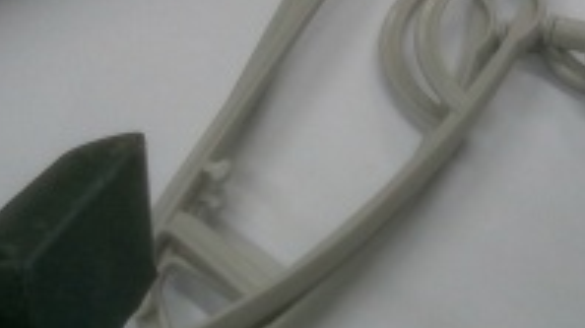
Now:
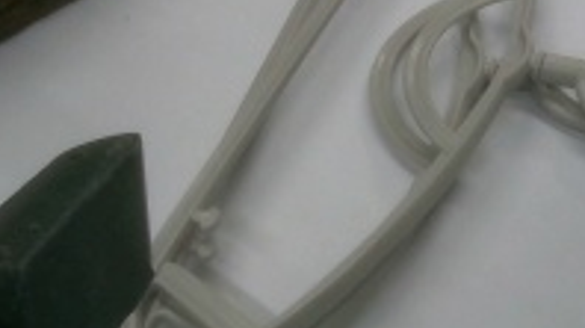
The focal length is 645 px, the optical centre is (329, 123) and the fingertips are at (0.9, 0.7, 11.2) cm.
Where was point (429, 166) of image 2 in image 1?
[438, 127]
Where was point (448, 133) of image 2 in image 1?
[458, 93]
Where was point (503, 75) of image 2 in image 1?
[514, 38]
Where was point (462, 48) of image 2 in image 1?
[473, 9]
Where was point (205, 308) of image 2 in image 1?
[216, 256]
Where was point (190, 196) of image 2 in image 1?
[200, 149]
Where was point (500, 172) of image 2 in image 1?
[508, 132]
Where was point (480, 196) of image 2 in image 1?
[487, 155]
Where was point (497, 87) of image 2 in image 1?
[508, 49]
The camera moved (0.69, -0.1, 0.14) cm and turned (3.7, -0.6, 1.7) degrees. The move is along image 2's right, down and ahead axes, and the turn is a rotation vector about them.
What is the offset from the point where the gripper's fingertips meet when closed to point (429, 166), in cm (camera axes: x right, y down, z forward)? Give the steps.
In image 1: (438, 127)
Lens distortion: small
With the camera's turn undone = (438, 127) rotated by (-3.7, 0.6, -1.7) degrees = (446, 165)
Shift in x = 446 - 429 = 17 px
Pixels from centre = 446 - 329 = 117 px
Depth = (focal length × move right - pixels from centre × move ahead) / shift = (645 × 0.69 - 117 × 0.14) / 17 = (445.05 - 16.38) / 17 = 428.67 / 17 = 25.2 cm
Right of the camera = (x - centre x) × depth / focal length = (429 - 329) × 25.2 / 645 = 3.9 cm
Down from the camera = (y - centre y) × depth / focal length = (166 - 123) × 25.2 / 645 = 1.7 cm
From the fingertips = (right, down, depth) - fingertips = (3.9, 1.7, 25.2) - (0.9, 0.7, 11.2) = (3.0, 1.0, 14.0) cm
Between the fingers? no
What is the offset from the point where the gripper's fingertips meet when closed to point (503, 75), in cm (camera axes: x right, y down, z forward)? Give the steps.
In image 1: (514, 38)
Lens distortion: small
With the camera's turn undone = (514, 38) rotated by (-3.7, 0.6, -1.7) degrees = (518, 74)
Shift in x = 518 - 503 = 15 px
Pixels from centre = 518 - 329 = 189 px
Depth = (focal length × move right - pixels from centre × move ahead) / shift = (645 × 0.69 - 189 × 0.14) / 15 = (445.05 - 26.46) / 15 = 418.59 / 15 = 27.9 cm
Right of the camera = (x - centre x) × depth / focal length = (503 - 329) × 27.9 / 645 = 7.5 cm
Down from the camera = (y - centre y) × depth / focal length = (75 - 123) × 27.9 / 645 = -2.1 cm
From the fingertips = (right, down, depth) - fingertips = (7.5, -2.1, 27.9) - (0.9, 0.7, 11.2) = (6.6, -2.8, 16.7) cm
Between the fingers? no
